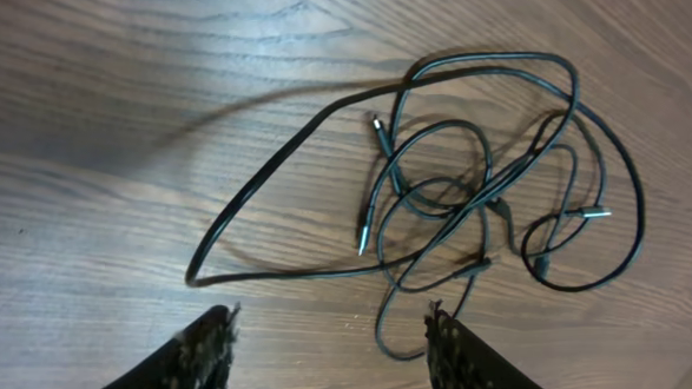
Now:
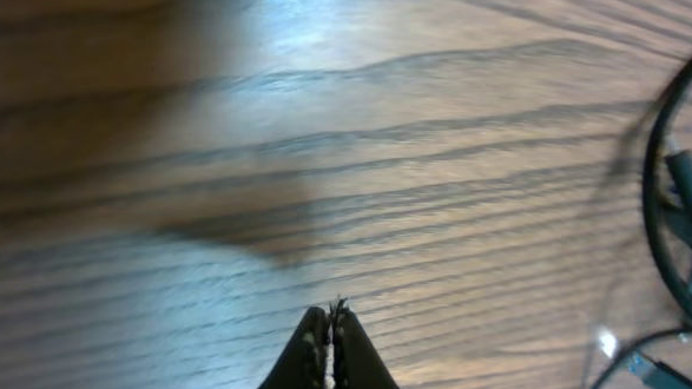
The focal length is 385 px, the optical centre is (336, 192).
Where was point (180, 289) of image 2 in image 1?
[345, 161]
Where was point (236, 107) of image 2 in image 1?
[386, 99]
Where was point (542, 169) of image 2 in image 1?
[477, 152]
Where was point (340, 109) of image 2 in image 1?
[414, 107]
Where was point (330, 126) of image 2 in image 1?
[410, 113]
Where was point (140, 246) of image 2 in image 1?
[341, 139]
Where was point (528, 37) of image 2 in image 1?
[479, 98]
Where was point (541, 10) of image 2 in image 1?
[484, 89]
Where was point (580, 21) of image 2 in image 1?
[497, 96]
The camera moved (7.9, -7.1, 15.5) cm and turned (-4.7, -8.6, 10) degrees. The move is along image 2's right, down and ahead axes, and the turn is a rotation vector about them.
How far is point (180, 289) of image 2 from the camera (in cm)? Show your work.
Same point in image 1: (345, 161)
Lens distortion: small
Without the rotation = (345, 161) rotated by (4.7, 8.6, -10) degrees = (395, 122)
Parallax in x = 395 - 180 = 215 px
Pixels from centre = 395 - 336 = 59 px
Depth = (focal length * move right - pixels from centre * move ahead) / parallax = (385 * 7.9 - 59 * 15.5) / 215 = (3041.5 - 914.5) / 215 = 2127 / 215 = 9.9 cm
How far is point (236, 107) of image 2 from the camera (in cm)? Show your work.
Same point in image 1: (386, 99)
Lens distortion: small
Without the rotation = (386, 99) rotated by (4.7, 8.6, -10) degrees = (427, 49)
Parallax in x = 427 - 236 = 191 px
Pixels from centre = 427 - 336 = 91 px
Depth = (focal length * move right - pixels from centre * move ahead) / parallax = (385 * 7.9 - 91 * 15.5) / 191 = (3041.5 - 1410.5) / 191 = 1631 / 191 = 8.5 cm
